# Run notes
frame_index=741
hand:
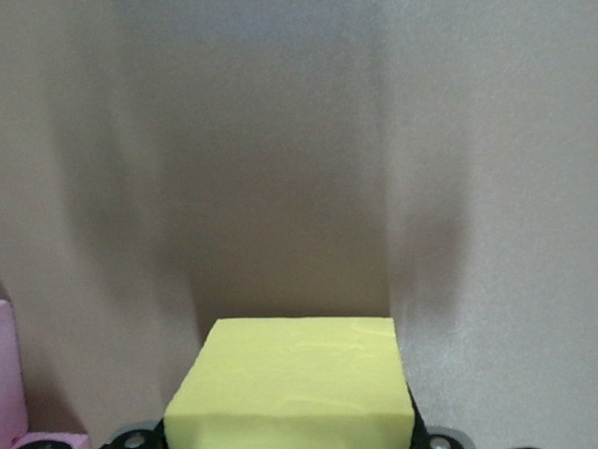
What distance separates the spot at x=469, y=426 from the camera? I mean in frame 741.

6.8 in

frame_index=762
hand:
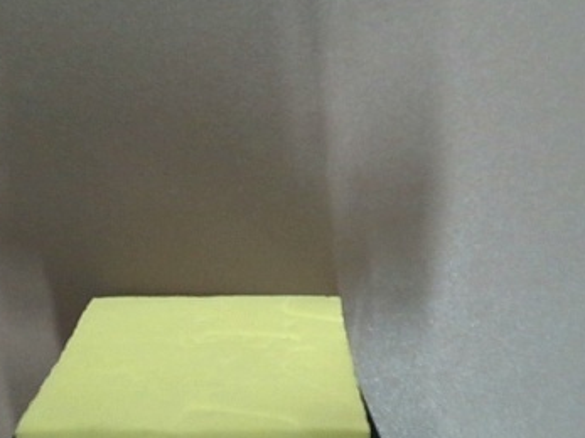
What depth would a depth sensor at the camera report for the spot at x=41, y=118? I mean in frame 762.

6.2 in

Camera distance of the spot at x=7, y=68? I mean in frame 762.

6.0 in

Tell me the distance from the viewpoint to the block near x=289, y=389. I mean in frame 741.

4.7 in

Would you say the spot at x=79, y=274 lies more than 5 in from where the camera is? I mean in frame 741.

yep

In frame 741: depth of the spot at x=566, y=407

6.5 in

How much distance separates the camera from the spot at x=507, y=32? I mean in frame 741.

5.7 in

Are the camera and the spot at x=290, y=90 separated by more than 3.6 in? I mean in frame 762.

yep

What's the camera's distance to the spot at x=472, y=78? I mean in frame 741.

5.9 in

